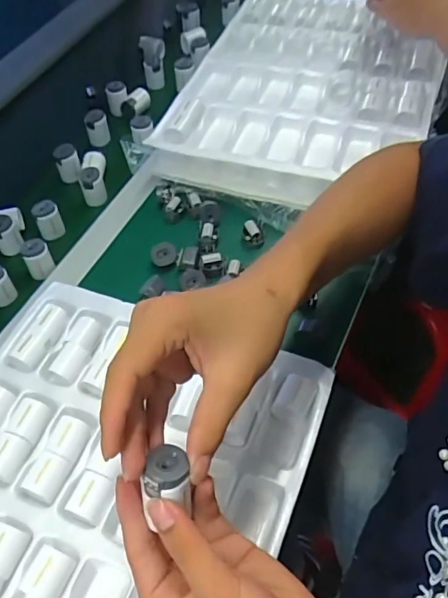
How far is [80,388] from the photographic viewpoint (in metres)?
0.447

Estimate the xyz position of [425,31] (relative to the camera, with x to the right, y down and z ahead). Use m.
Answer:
(0.244, -0.322, 0.676)

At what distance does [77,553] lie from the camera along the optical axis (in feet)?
1.173

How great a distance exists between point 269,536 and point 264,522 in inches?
0.87

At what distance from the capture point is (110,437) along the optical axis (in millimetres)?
251

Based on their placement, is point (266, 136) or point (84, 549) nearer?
point (84, 549)

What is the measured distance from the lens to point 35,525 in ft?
1.211

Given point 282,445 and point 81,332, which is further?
point 81,332

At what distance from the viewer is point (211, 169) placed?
618 mm

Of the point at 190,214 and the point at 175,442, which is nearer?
the point at 175,442

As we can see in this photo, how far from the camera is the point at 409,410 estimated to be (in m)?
0.994

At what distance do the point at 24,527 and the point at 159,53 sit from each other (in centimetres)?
80.0

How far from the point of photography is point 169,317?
10.58 inches

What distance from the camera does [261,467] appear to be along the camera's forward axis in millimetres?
405

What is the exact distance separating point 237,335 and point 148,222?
358 mm

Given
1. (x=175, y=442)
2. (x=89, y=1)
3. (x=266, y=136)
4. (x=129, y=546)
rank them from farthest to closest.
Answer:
(x=89, y=1)
(x=266, y=136)
(x=175, y=442)
(x=129, y=546)

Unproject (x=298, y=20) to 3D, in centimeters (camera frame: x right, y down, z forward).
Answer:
(10.9, -41.9, 82.8)

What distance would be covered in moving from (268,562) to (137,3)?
1.175 metres

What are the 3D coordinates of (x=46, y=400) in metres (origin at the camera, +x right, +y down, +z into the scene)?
(-0.166, 0.095, 0.439)

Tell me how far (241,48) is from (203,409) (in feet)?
2.163

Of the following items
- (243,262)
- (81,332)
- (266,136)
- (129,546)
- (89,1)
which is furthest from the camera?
(89,1)

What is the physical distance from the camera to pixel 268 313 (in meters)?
0.308

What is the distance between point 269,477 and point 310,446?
1.70 inches
